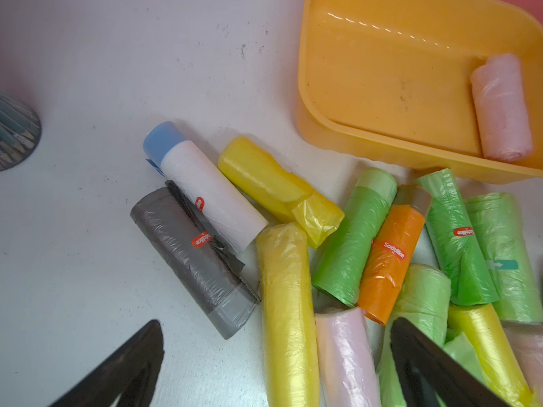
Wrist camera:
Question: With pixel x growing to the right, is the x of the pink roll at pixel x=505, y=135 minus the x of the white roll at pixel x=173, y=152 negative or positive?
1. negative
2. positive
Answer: 2.

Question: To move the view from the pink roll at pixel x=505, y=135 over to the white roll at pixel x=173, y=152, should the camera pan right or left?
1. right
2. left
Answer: 2.

